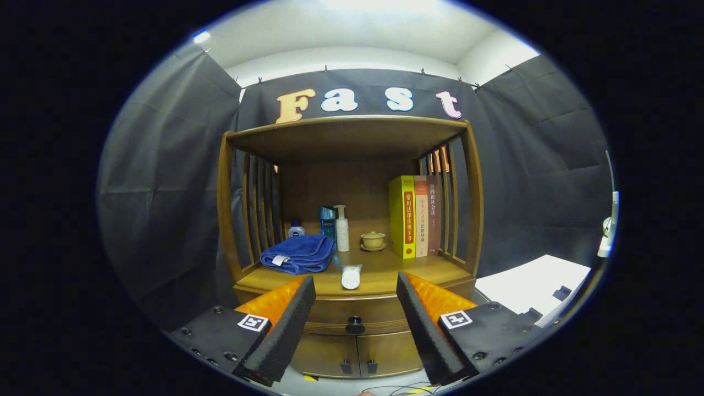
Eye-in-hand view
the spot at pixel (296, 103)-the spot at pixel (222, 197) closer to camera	The spot at pixel (222, 197).
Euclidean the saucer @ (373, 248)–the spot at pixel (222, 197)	476 millimeters.
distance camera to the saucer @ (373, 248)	583 millimeters.
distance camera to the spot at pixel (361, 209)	664 millimeters.
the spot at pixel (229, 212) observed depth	325 millimeters.
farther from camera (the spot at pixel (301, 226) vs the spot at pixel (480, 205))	The spot at pixel (301, 226).
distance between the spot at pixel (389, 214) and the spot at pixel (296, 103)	777 millimeters.
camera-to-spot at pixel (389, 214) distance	657 millimeters.
